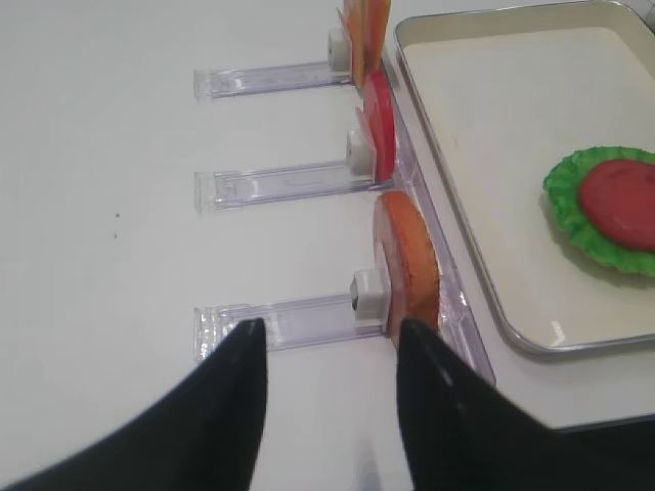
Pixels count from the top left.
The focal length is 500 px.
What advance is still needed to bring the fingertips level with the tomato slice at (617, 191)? ~24.1 cm
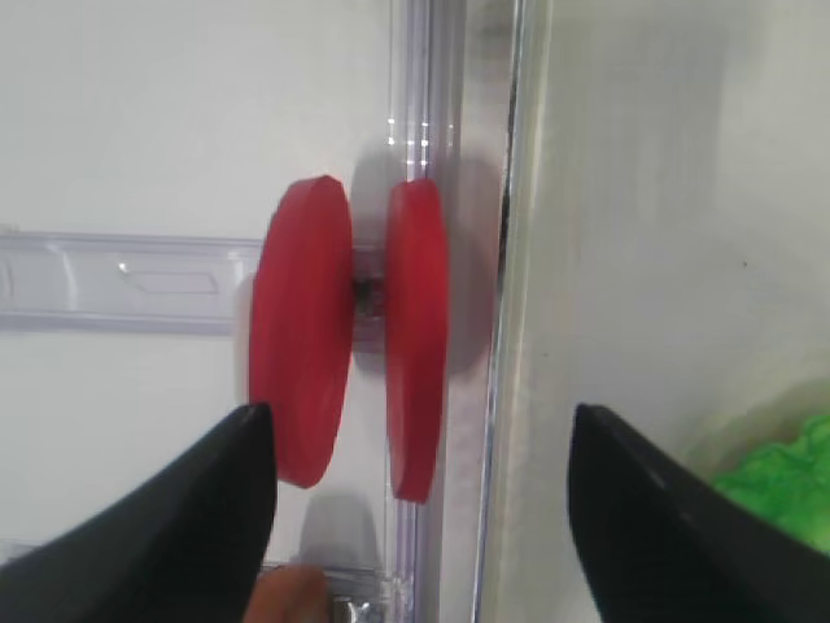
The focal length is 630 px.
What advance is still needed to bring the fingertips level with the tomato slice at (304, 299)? ~2.8 cm
